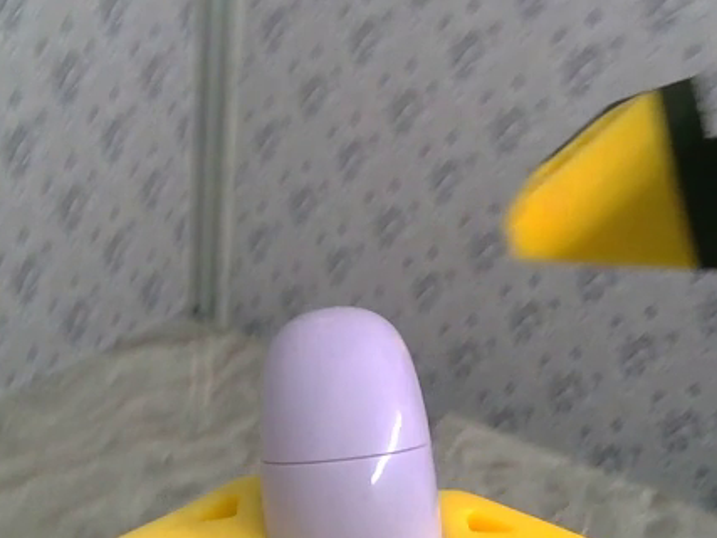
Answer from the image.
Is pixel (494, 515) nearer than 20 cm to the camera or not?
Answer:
Yes.
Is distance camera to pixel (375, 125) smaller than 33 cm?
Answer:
No.
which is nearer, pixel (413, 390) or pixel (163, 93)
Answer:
Pixel (413, 390).
